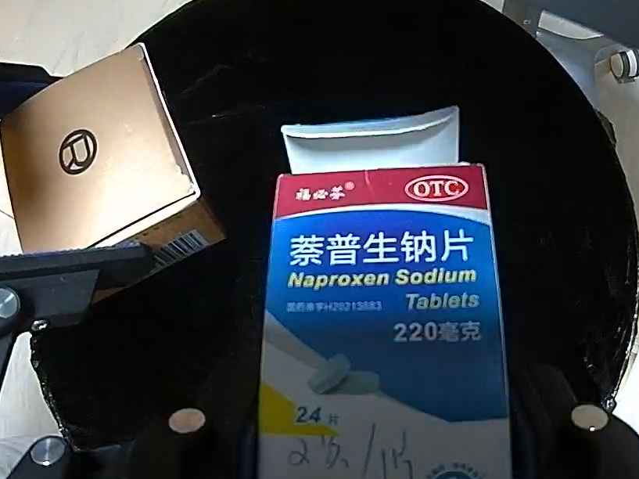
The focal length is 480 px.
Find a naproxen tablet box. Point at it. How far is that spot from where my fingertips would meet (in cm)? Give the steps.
Where the fingertips would meet: at (394, 348), depth ≈ 12.9 cm
Naproxen tablet box: at (383, 377), depth ≈ 8.4 cm
Ahead = object depth − fingertip depth = 8.4 − 12.9 = -4.5 cm
Right of the fingertips ≈ -0.2 cm
Down from the fingertips ≈ -0.7 cm
Straight-line distance = √(ahead² + right² + down²) = √((-4.5)² + (-0.2)² + (-0.7)²) = 4.6 cm
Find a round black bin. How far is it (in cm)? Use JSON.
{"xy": [257, 55], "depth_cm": 17.0}
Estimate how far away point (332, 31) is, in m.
0.170
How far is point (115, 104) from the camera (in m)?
0.121
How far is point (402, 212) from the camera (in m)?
0.100
